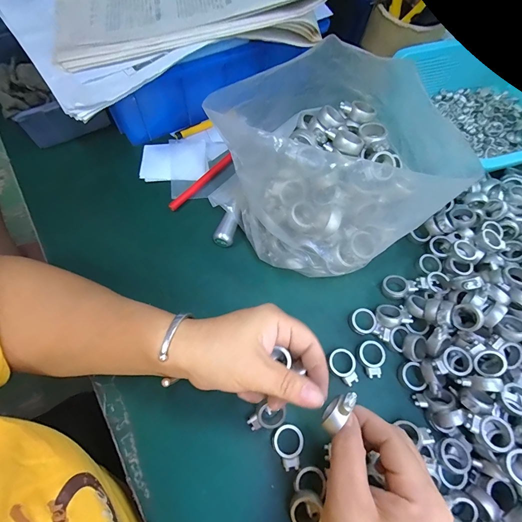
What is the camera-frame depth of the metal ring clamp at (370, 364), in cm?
29.4
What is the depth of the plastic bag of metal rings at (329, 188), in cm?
28.7
